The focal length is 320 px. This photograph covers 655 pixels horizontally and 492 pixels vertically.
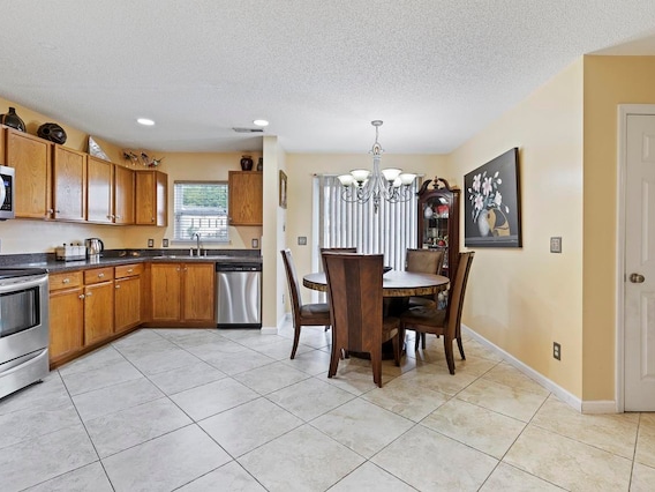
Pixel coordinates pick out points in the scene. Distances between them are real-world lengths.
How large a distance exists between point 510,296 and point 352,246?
7.47 feet

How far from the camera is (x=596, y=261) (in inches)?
85.1

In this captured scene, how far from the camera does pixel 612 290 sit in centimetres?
216

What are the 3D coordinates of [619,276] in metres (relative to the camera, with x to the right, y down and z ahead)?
(1.99, 0.21, 2.15)

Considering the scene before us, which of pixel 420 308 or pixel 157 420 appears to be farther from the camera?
pixel 420 308

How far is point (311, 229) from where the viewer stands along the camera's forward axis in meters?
4.74

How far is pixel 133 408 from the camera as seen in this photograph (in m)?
2.27

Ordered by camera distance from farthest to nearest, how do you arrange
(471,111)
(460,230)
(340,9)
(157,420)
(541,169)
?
(460,230)
(471,111)
(541,169)
(157,420)
(340,9)

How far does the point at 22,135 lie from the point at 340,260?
121 inches

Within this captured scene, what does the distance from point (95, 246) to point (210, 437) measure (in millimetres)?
3319

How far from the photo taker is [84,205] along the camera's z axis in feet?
12.2

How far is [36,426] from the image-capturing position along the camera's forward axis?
2061 millimetres

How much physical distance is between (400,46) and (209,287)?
3437mm

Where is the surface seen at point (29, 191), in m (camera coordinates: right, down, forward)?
(-2.76, -0.51, 3.09)

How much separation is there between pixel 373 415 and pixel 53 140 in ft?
13.2

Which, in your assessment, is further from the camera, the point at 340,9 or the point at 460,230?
the point at 460,230

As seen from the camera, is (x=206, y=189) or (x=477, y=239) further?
(x=206, y=189)

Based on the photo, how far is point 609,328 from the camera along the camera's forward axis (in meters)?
2.17

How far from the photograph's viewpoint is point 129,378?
277cm

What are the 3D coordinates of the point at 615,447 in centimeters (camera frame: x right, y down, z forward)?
(162, 113, 178)

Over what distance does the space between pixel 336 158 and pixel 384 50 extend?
2620 millimetres

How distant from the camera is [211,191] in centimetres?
481

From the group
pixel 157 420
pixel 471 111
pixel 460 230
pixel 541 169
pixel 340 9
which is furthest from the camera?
pixel 460 230
